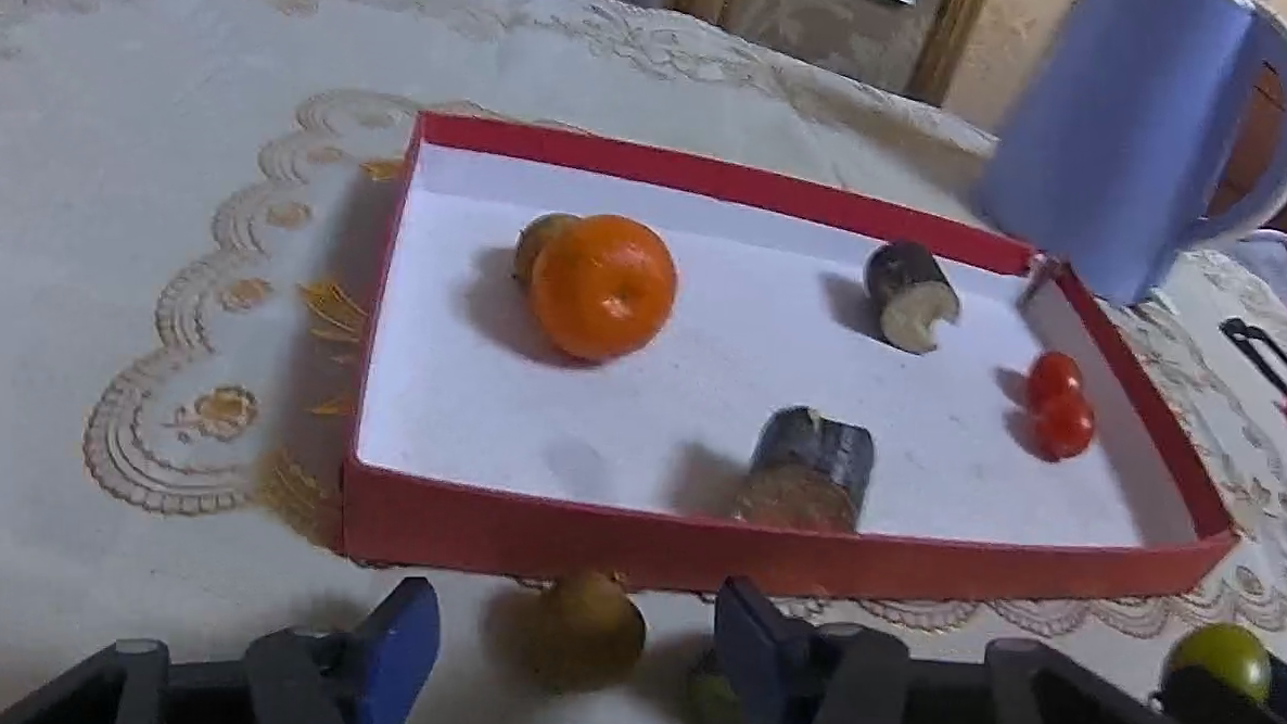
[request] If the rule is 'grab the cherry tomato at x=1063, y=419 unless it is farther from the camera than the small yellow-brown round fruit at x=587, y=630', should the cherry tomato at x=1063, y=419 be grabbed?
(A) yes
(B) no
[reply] B
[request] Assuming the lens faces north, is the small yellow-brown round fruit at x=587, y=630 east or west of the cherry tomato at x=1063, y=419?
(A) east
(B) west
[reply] B
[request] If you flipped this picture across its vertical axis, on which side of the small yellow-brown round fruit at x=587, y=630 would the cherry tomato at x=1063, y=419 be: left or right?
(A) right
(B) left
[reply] B
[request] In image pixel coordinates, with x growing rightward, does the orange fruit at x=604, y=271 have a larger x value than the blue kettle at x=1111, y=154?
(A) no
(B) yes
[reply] A
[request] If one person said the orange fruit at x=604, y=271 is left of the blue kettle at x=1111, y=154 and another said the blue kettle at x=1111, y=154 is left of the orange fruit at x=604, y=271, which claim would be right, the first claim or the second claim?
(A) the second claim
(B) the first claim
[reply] B
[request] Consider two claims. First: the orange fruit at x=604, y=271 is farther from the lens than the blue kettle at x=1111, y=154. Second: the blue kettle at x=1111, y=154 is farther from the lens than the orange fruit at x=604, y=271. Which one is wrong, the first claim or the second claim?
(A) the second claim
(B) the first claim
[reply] B
